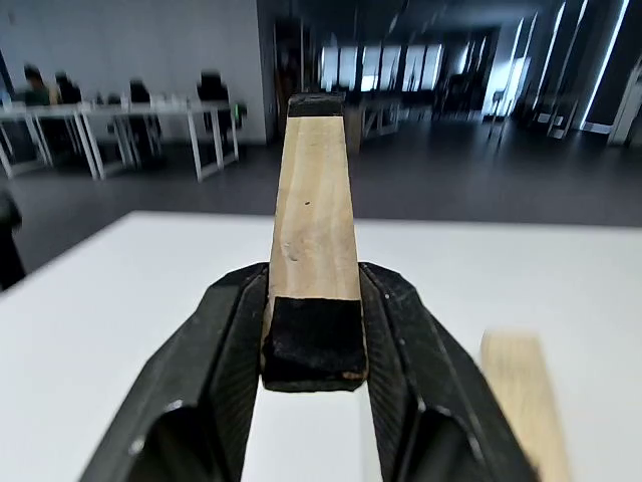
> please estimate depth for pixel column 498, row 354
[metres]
0.205 m
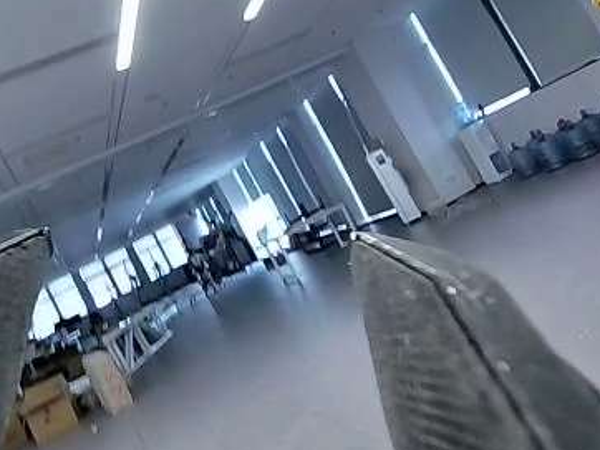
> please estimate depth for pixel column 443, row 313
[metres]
0.069 m
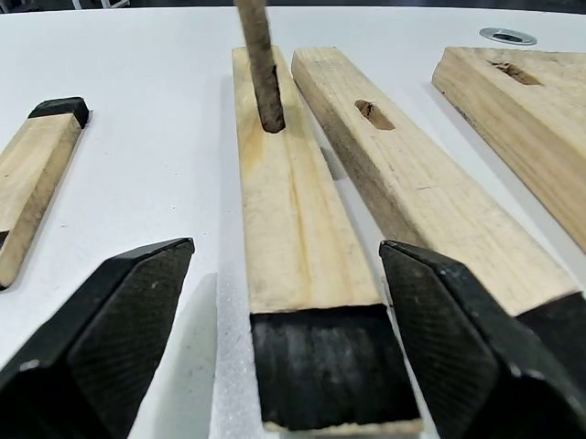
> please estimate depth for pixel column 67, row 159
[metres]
0.151 m
